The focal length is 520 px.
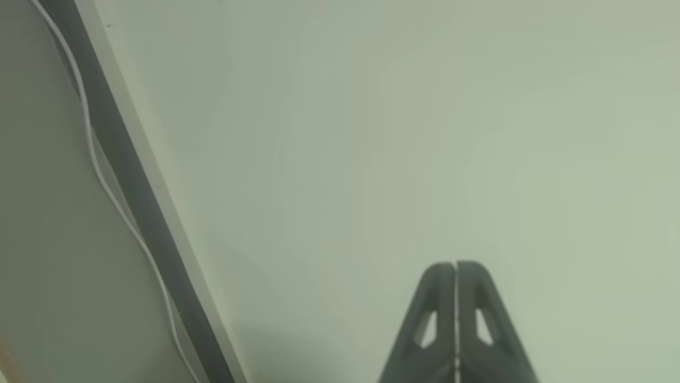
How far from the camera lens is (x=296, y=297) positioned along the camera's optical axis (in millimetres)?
877

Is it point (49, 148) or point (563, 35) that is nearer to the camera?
point (563, 35)

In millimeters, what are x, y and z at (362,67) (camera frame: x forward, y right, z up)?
(669, 32, 153)

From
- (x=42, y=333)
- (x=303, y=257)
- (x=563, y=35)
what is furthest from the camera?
(x=303, y=257)

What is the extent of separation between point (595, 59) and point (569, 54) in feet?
0.103

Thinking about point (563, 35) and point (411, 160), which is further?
point (411, 160)

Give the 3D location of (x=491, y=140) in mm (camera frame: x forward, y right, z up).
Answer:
(663, 198, 69)

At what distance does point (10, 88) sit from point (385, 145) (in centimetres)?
43.3

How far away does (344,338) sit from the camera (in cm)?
89.2

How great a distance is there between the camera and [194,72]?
2.428ft

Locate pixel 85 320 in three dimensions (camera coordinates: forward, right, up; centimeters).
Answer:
(75.1, -32.5, -17.1)

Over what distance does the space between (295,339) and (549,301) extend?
441 millimetres

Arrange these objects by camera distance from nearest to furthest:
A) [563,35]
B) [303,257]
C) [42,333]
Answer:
[563,35]
[42,333]
[303,257]

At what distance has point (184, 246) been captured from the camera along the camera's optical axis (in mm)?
872

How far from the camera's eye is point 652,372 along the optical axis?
29.54 inches

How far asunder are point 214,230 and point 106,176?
6.32 inches

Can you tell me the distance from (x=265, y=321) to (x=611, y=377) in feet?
1.957

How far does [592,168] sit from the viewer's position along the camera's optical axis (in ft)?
2.096

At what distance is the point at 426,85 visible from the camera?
2.153 ft

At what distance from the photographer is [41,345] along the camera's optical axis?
0.679m

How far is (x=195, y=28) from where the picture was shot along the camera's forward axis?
0.711m

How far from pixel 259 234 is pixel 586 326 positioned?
20.92 inches

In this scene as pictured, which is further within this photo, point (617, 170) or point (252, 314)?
point (252, 314)
